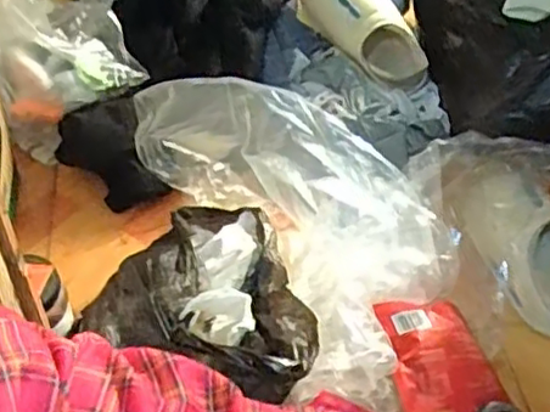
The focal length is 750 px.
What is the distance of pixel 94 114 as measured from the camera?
1165mm

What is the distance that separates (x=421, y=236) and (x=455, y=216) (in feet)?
0.34

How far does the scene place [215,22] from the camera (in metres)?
1.17

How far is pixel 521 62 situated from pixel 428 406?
1.767ft

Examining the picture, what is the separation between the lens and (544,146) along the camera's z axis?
108.5 centimetres

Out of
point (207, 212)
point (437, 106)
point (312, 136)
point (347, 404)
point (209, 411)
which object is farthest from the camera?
point (437, 106)

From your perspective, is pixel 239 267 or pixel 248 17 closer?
pixel 239 267

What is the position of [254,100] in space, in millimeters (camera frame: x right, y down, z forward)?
(-27, -140, 992)

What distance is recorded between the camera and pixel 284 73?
124.6 cm

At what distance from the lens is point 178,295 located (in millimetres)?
924

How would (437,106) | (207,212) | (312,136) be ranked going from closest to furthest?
(312,136), (207,212), (437,106)

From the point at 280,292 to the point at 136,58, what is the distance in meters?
0.49

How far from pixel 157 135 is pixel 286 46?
32.6 cm

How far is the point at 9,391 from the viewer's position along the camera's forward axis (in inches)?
10.78

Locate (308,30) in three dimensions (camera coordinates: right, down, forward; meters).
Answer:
(0.054, -0.286, 1.219)

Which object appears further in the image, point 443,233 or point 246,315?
point 443,233

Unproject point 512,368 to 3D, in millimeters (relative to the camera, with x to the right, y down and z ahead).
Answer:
(315, 216, 1014)

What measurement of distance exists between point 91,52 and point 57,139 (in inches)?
6.20

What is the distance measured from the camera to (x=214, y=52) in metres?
1.21

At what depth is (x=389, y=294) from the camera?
0.96 m

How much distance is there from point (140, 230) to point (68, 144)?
0.20 metres

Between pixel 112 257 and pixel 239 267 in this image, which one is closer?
pixel 239 267

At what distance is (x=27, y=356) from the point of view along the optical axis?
28.6cm
